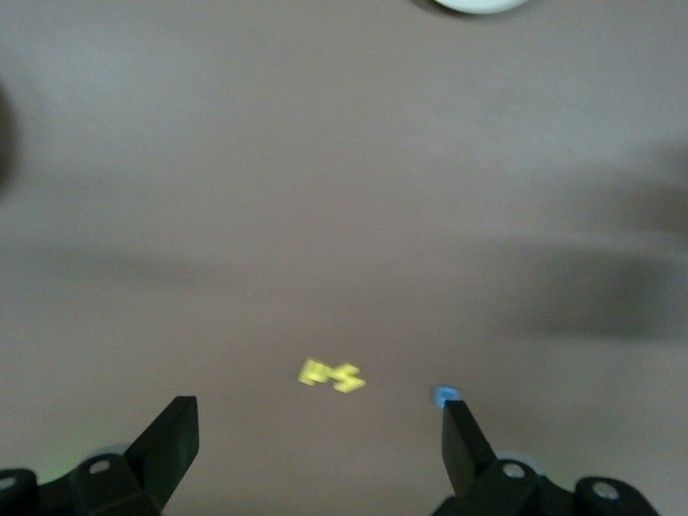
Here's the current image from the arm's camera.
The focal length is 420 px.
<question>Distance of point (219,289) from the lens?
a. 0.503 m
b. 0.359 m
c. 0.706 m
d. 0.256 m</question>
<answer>a. 0.503 m</answer>
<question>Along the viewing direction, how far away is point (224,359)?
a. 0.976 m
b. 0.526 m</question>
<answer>b. 0.526 m</answer>
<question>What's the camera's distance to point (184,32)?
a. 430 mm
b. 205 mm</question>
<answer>a. 430 mm</answer>
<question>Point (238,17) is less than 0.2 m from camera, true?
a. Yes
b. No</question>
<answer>b. No</answer>
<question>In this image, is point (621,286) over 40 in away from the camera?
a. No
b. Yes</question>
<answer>a. No</answer>
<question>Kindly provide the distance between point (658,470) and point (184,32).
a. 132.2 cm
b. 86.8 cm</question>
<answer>b. 86.8 cm</answer>
